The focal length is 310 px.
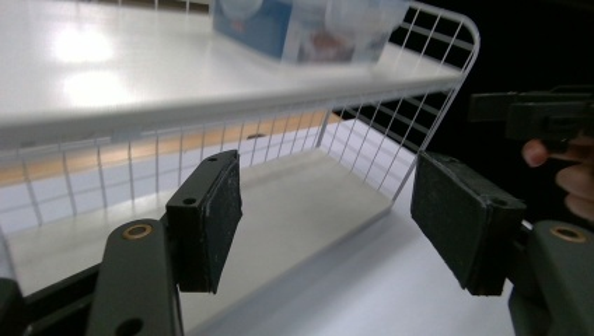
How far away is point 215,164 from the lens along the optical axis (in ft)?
0.32

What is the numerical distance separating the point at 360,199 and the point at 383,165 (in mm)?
147

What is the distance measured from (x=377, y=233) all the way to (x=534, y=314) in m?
0.33

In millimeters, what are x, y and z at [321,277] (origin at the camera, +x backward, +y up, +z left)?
(-310, -112, -25)

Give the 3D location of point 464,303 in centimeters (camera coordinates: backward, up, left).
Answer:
(-32.8, -14.7, -18.2)

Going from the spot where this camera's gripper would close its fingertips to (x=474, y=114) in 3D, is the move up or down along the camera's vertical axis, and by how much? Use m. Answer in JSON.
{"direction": "up", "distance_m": 0.056}

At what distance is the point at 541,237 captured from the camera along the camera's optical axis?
65mm

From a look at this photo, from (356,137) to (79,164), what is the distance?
45.3 centimetres

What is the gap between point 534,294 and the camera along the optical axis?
66mm

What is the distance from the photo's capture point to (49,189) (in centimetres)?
32.2

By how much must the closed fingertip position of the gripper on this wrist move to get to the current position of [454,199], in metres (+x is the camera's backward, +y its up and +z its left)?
(0.030, -0.001, -0.034)

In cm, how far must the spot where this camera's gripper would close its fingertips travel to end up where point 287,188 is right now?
28.4

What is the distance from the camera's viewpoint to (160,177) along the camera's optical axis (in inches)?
14.74

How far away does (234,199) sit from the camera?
101 millimetres

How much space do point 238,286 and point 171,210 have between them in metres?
0.21

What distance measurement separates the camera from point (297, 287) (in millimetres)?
294

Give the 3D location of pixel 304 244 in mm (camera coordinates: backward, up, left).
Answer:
(-324, -81, -8)

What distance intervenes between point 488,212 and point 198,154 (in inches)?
15.92

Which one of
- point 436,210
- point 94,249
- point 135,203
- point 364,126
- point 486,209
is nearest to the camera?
point 486,209

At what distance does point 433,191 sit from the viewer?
0.10 m

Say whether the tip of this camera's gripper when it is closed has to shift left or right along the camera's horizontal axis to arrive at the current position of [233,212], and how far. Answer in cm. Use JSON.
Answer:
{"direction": "left", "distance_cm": 3.1}

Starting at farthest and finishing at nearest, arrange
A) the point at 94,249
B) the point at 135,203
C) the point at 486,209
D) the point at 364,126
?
the point at 364,126, the point at 135,203, the point at 94,249, the point at 486,209

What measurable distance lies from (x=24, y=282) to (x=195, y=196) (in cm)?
24.6

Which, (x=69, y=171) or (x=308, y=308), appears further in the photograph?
(x=69, y=171)

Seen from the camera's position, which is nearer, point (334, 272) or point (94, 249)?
point (94, 249)

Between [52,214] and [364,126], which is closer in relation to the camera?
[52,214]

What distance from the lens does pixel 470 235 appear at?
0.252ft
